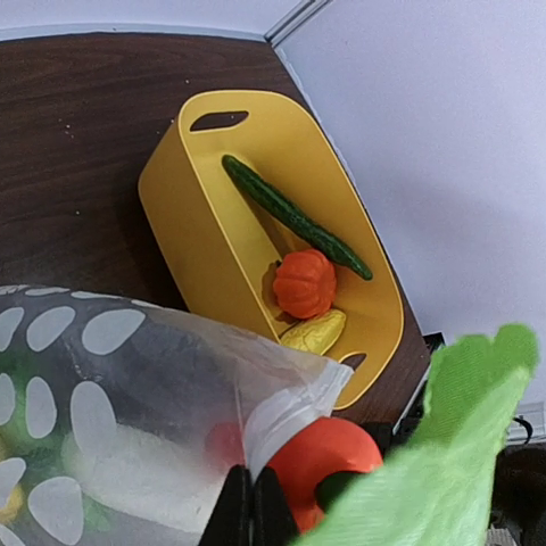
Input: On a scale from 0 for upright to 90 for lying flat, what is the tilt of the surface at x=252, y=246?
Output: around 89°
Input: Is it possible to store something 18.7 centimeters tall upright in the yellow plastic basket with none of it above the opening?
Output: nope
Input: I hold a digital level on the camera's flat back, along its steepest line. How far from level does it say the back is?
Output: around 46°
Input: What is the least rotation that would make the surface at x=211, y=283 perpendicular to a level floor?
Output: around 6°
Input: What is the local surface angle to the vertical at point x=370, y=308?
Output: around 7°
